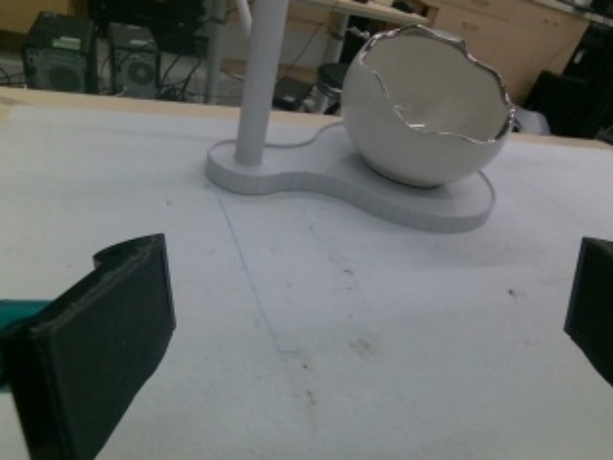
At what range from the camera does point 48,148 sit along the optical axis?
0.293m

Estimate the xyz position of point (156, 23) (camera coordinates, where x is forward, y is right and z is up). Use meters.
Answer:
(2.253, -0.801, 1.100)

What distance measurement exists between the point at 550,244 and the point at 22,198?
1.266 ft

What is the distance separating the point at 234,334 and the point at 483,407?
0.124 metres

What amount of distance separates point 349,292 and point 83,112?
0.881 ft

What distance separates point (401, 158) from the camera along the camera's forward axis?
30.2 centimetres

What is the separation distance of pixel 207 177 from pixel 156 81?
1.508 m

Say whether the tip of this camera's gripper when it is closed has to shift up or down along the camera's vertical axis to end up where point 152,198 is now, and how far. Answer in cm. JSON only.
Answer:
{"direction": "up", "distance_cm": 2.8}

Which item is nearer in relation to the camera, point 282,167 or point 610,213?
point 282,167

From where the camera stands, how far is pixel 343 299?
0.234 metres

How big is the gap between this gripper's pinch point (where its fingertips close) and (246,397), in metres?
0.096

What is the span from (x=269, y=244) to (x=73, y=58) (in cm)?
136.6

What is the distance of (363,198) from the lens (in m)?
0.317

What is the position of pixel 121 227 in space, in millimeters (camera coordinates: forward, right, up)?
(243, -106, 2)

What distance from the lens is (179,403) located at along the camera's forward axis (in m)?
0.166

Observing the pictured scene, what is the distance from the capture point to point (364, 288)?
24.7 centimetres

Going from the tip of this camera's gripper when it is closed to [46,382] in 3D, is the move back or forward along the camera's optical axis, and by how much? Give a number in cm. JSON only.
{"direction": "back", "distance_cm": 5.9}

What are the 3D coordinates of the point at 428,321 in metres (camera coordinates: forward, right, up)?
(0.235, 0.070, -0.052)

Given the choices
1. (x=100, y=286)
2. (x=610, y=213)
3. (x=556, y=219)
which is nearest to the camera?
(x=100, y=286)

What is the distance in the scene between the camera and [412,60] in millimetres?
345

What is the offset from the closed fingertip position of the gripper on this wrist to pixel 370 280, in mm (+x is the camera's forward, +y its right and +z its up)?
(140, 24, -24)

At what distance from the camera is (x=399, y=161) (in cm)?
30.6

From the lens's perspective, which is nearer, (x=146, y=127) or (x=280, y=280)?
(x=280, y=280)

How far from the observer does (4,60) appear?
202.9 cm

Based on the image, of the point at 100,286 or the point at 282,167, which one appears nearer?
the point at 100,286

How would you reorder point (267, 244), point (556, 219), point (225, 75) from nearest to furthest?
point (267, 244) < point (556, 219) < point (225, 75)

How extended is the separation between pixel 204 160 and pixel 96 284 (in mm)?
272
